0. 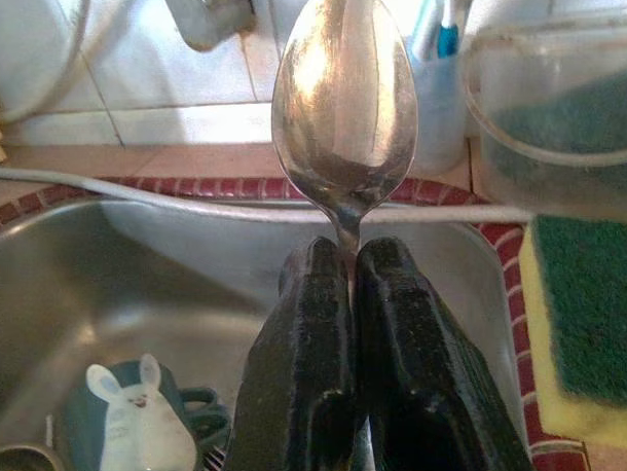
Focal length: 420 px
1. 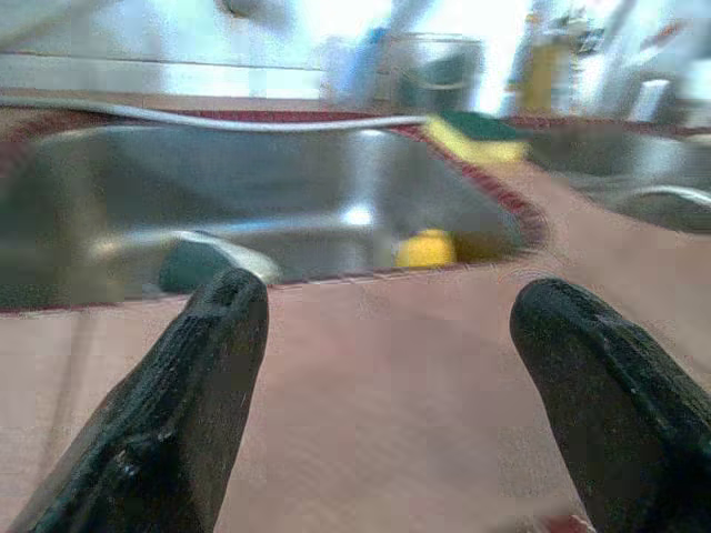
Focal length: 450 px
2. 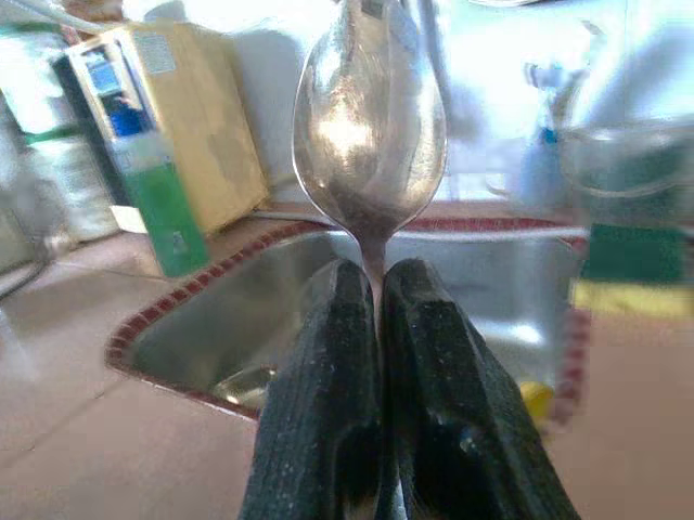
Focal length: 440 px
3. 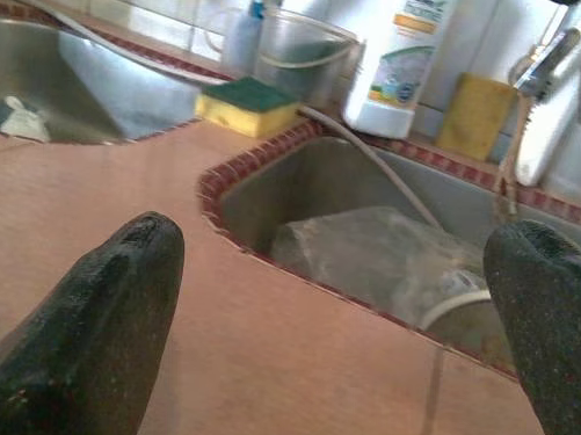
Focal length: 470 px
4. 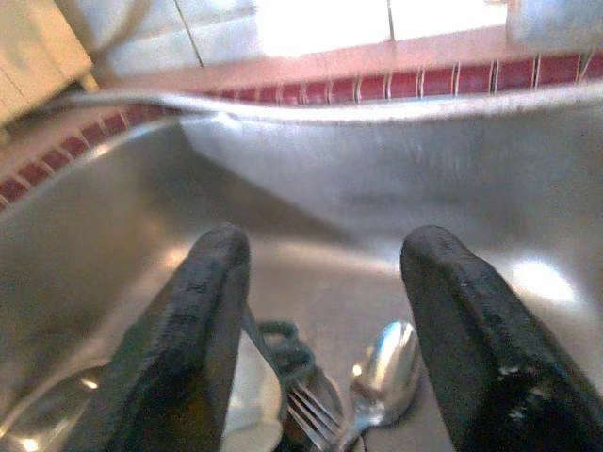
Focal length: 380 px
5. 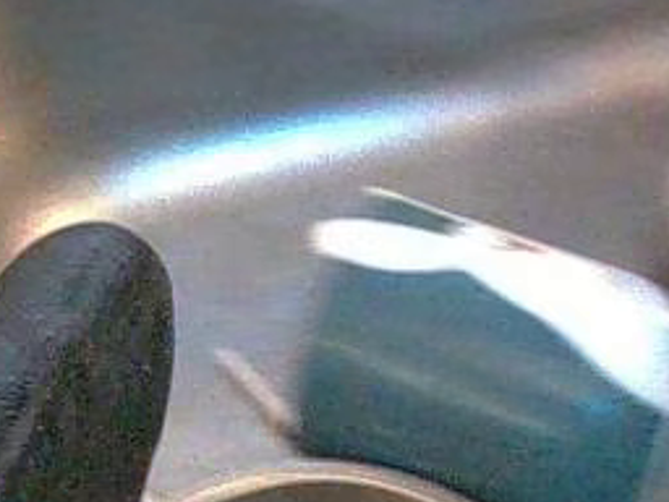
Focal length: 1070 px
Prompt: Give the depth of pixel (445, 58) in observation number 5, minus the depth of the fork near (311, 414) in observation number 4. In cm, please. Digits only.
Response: 14.6

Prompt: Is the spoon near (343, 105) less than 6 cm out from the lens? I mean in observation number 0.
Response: no

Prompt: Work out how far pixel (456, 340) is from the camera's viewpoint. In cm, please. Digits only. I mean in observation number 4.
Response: 7.0

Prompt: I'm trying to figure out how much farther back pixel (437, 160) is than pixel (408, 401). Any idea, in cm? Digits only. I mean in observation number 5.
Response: 12.1

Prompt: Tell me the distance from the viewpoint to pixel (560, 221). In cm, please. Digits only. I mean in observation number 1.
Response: 35.3

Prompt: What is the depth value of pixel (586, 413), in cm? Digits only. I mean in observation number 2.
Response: 22.8

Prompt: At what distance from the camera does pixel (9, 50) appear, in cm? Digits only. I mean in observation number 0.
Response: 38.5

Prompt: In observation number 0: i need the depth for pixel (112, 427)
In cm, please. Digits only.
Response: 26.6

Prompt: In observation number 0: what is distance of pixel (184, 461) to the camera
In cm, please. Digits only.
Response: 26.5

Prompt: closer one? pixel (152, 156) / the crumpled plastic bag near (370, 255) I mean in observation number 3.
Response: pixel (152, 156)

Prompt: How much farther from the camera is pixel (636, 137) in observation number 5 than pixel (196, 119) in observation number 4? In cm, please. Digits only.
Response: 9.4

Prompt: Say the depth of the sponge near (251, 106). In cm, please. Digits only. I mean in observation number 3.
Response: 42.6

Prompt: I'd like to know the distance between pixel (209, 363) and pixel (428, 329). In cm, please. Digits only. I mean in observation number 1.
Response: 17.0

